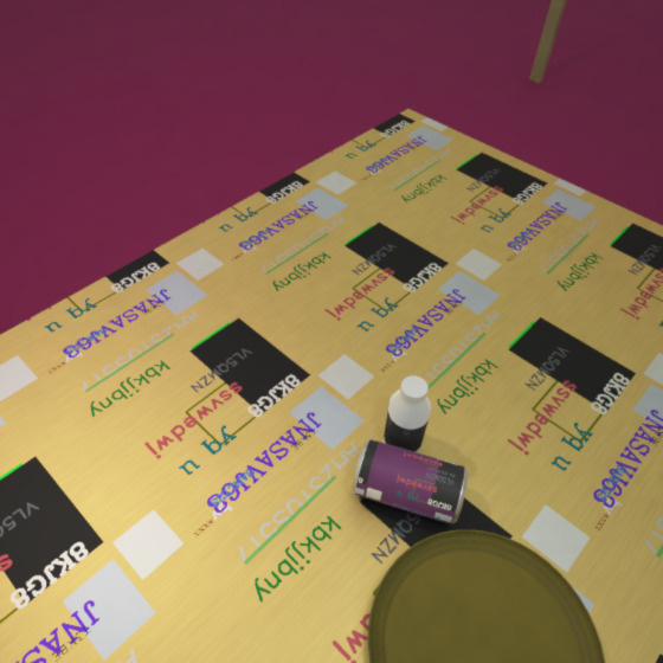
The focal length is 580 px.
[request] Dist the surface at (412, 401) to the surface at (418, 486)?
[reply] About 9.2 cm
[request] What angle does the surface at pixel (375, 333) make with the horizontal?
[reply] About 0°
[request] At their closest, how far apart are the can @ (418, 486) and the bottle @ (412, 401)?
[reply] About 0.8 cm
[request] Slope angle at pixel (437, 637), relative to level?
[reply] About 0°
